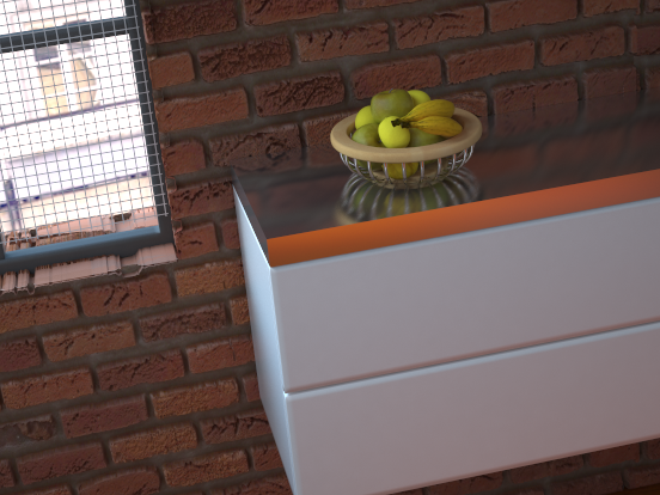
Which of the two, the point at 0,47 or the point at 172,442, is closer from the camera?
the point at 0,47

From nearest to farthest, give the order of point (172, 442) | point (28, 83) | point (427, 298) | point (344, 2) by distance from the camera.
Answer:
point (427, 298) → point (344, 2) → point (172, 442) → point (28, 83)

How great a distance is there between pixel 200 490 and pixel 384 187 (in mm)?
788

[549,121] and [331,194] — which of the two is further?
[549,121]

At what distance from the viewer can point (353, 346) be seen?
5.27ft

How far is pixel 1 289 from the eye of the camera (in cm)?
180

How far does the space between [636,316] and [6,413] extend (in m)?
1.10

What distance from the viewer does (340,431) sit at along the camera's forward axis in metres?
1.66

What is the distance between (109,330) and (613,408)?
0.86 m

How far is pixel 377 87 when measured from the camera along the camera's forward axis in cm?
181

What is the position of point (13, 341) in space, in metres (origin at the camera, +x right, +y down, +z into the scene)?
(-0.56, 0.17, 1.85)

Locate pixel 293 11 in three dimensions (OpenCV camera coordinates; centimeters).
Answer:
(-6, -39, 172)

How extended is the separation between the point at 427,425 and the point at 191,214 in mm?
524

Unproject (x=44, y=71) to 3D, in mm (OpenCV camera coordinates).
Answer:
(-1466, -902, 5256)

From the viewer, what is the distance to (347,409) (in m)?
1.65

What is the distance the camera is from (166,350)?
1934 mm

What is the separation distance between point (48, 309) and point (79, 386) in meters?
0.17

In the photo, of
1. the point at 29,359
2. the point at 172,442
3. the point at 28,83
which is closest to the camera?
the point at 29,359

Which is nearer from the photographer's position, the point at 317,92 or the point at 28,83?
the point at 317,92

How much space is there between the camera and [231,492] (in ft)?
6.83

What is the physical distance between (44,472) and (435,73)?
102 cm

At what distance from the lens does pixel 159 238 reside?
6.27ft

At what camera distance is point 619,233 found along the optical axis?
164cm
